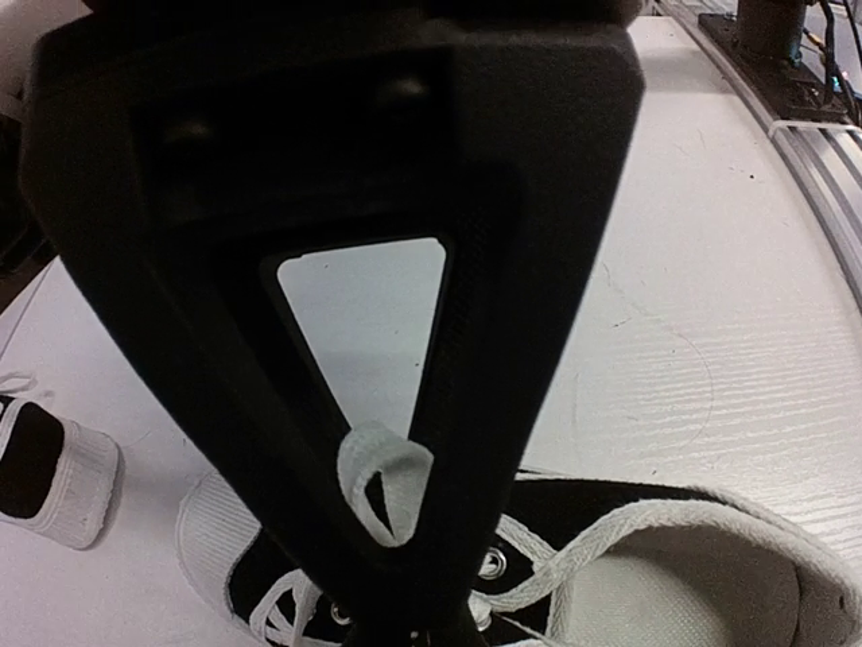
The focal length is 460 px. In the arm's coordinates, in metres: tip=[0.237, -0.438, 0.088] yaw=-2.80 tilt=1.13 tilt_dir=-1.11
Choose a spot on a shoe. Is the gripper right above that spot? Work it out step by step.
Shoe: pixel (758, 589)
Where the gripper would land: (421, 547)
Error right in the picture ≈ 0.096 m
Error up in the picture ≈ -0.025 m
Picture right, in the arm's axes = (cos(yaw), sin(yaw)) = (cos(-2.80), sin(-2.80)) = (-0.942, -0.335)
Picture up, in the arm's axes = (-sin(yaw), cos(yaw)) = (0.335, -0.942)
Move = error right × picture right + error up × picture up = 0.096 × (-0.942, -0.335) + (-0.025) × (0.335, -0.942) = (-0.099, -0.009) m
Target = tip + move = (0.237, -0.438) + (-0.099, -0.009) = (0.138, -0.447) m
Distance to move = √((-0.099)² + (-0.009)²) = 0.099 m
Lined up (within 0.02 m)? 0.099 ≥ 0.02, so no
